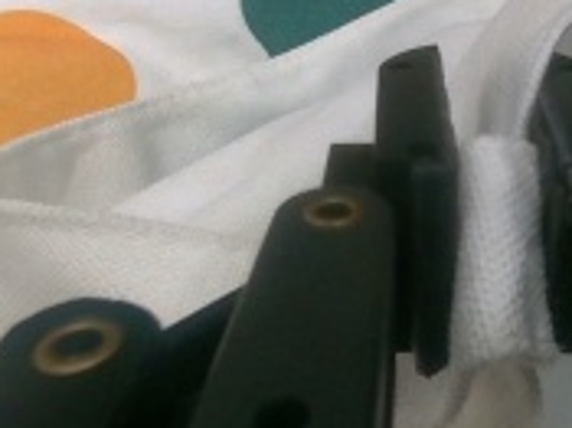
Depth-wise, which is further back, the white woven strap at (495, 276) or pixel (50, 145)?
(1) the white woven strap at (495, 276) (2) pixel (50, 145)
(2) pixel (50, 145)
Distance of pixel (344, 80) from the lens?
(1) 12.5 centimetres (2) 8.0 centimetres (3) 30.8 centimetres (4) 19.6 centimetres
(4) 19.6 centimetres
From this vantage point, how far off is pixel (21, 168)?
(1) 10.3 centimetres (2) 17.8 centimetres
(2) 17.8 centimetres
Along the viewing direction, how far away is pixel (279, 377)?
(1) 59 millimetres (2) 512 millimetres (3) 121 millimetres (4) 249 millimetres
(1) 59 millimetres
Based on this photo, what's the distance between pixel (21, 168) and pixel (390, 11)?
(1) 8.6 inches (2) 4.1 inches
(2) 4.1 inches
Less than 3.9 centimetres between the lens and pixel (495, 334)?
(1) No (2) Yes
(1) No
